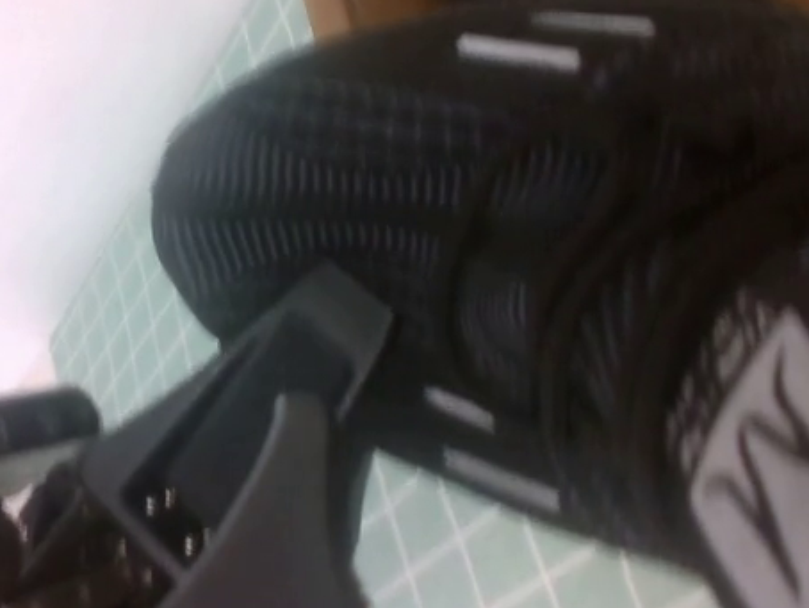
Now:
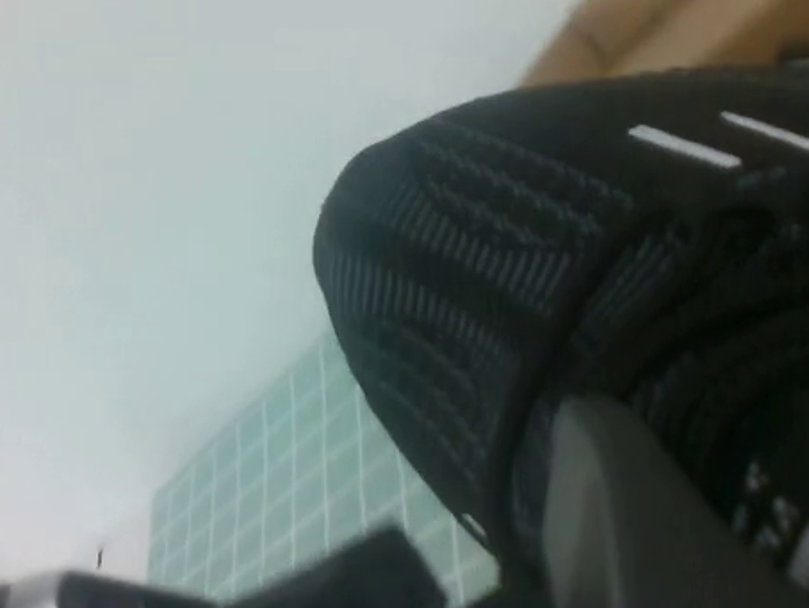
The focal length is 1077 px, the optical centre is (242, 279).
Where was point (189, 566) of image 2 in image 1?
[98, 392]
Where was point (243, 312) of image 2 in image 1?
[77, 135]
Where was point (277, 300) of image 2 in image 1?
[107, 114]
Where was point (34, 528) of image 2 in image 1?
out of view
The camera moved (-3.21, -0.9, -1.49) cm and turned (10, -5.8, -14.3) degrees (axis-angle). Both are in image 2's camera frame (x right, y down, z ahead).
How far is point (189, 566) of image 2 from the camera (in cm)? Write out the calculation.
In image 1: (98, 392)
Lens distortion: small
Corrected for the turn = (98, 392) rotated by (-10, 5.8, 14.3) degrees = (157, 557)
Shift in x = 157 - 189 = -32 px
Pixels from centre = 157 - 242 = -85 px
Depth = (focal length * move right - pixels from centre * move ahead) / shift = (1077 * (-3.21) - (-85) * (-1.49)) / (-32) = (-3457.17 - 126.65) / (-32) = -3583.82 / (-32) = 112.0 cm
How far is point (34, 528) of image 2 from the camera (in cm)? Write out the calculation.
In image 1: out of view, so can't triangulate
Depth by eye ≈ 126.9 cm
